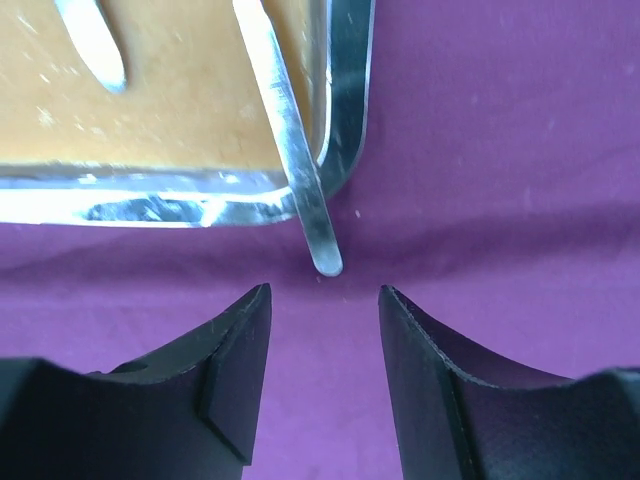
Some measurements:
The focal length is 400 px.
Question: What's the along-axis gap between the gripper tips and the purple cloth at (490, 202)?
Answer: approximately 0.03 meters

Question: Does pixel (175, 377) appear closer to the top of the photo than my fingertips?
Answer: no

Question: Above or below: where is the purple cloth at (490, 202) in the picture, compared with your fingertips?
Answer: above

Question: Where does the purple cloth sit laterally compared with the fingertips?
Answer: right 0.07 meters

